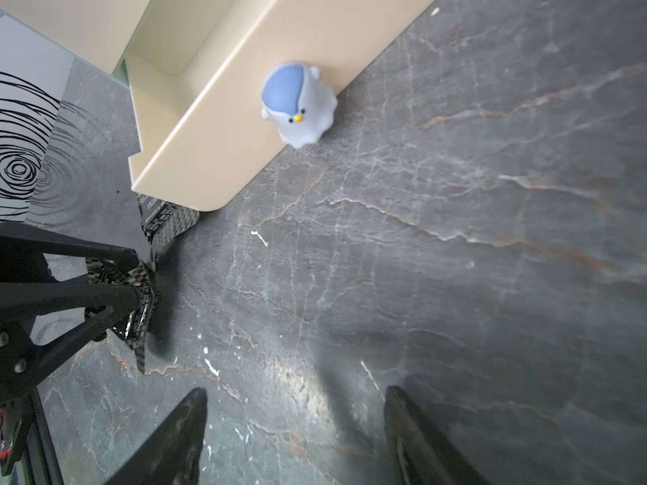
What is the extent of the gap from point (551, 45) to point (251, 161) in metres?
0.125

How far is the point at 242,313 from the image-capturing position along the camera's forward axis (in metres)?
0.144

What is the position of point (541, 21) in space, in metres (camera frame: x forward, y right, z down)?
(0.099, 0.073, -0.069)

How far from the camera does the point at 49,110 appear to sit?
1.556 ft

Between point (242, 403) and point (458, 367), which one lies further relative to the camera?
point (242, 403)

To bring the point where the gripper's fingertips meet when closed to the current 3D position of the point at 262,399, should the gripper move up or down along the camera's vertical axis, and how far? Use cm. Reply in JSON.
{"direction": "down", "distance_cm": 2.0}

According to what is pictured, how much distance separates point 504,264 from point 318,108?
8.5cm

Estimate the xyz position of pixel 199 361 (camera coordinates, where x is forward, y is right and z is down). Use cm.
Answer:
(15.4, -7.4, 6.6)

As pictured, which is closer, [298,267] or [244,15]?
[298,267]

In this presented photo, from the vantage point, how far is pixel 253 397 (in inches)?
5.15

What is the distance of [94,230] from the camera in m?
0.267

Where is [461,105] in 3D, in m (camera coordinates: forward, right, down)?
(0.107, 0.051, -0.048)

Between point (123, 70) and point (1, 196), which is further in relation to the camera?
point (1, 196)

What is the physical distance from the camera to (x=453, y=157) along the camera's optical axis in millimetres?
106

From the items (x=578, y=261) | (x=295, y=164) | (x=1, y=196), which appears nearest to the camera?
(x=578, y=261)

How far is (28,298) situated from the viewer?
124 mm

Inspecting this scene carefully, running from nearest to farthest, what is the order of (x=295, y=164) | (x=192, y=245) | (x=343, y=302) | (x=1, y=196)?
(x=343, y=302)
(x=295, y=164)
(x=192, y=245)
(x=1, y=196)

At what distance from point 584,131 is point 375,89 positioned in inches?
2.94

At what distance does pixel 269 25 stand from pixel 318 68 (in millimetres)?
23

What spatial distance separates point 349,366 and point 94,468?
0.763 ft

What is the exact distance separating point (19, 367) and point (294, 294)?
0.160 m

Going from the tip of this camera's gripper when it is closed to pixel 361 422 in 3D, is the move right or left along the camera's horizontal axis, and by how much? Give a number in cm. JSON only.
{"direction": "right", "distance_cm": 2.3}

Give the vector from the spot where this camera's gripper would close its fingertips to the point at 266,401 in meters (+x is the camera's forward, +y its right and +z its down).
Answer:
(0.032, -0.018, 0.020)

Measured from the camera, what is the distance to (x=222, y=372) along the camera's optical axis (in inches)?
5.66

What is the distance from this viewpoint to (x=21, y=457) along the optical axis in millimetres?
261

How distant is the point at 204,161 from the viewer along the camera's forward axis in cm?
13.0

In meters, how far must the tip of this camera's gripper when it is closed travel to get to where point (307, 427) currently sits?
0.030
